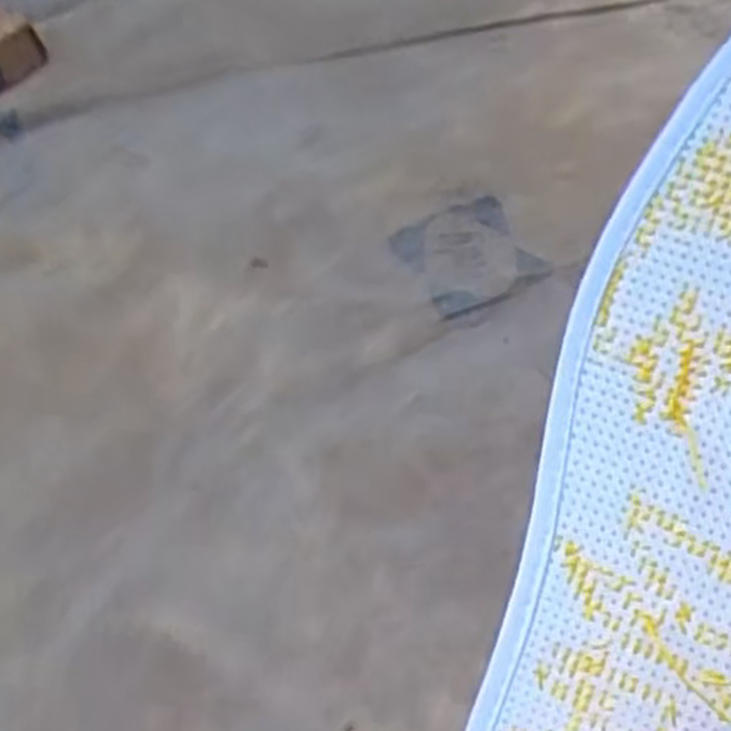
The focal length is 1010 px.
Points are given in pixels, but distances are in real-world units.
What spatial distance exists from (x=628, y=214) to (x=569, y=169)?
0.872m

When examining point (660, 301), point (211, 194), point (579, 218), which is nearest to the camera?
point (660, 301)

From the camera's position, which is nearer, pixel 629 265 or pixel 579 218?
pixel 629 265

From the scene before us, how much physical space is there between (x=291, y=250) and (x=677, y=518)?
895 millimetres

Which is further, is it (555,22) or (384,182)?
(555,22)

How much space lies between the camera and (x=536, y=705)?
197mm

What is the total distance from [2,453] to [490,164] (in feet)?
1.793

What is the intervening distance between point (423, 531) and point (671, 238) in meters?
0.583

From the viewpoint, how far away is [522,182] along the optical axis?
3.441ft

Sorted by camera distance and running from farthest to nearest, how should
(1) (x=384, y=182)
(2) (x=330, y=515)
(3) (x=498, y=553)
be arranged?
(1) (x=384, y=182) → (2) (x=330, y=515) → (3) (x=498, y=553)

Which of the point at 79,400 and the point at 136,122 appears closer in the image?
the point at 79,400

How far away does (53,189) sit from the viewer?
51.44 inches

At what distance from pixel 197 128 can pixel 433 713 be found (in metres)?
0.854

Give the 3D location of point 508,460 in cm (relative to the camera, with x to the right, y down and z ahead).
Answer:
(11.1, 7.3, 77.7)

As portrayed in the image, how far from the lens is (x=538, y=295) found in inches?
35.43

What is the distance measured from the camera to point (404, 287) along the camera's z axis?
0.992m

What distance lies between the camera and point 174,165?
1272mm

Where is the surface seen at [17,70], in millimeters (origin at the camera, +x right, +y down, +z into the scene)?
(-454, -384, 1520)

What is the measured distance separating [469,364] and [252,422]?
19.5 cm

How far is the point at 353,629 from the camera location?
0.722 metres

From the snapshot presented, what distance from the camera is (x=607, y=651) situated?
190 mm

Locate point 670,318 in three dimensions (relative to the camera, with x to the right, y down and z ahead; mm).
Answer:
(60, -9, 195)

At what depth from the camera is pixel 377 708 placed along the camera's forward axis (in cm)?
67.1
